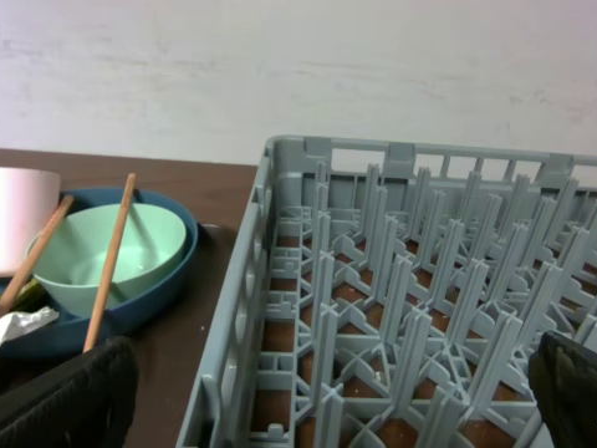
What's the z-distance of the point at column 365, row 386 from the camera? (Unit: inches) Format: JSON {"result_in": 11.0}
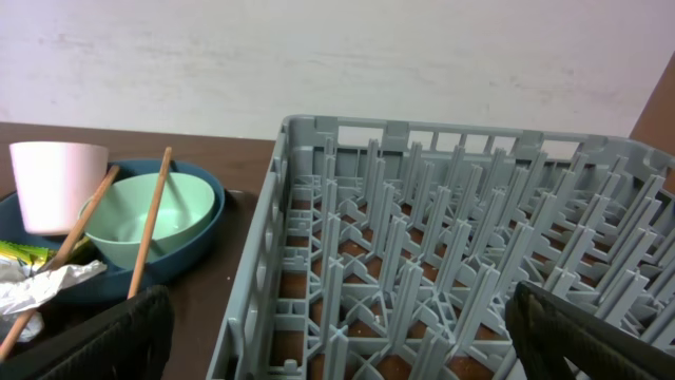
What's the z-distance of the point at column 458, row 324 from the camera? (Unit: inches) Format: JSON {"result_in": 10.6}
